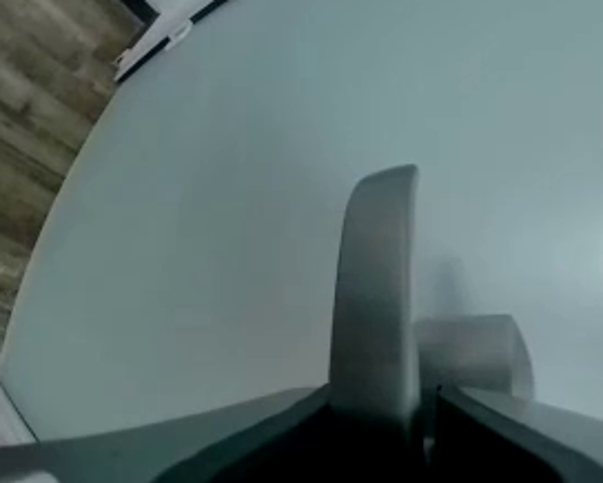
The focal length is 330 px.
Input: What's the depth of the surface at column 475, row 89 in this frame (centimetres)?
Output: Approx. 18.1 cm
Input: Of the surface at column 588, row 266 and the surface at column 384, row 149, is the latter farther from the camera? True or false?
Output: True
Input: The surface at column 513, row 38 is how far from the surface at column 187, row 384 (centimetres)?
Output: Approx. 35.7 cm
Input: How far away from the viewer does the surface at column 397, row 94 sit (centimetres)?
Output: Approx. 22.4 cm
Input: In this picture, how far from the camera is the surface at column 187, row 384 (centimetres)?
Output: Approx. 26.3 cm
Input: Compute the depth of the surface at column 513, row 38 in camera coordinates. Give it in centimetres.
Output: Approx. 17.6 cm
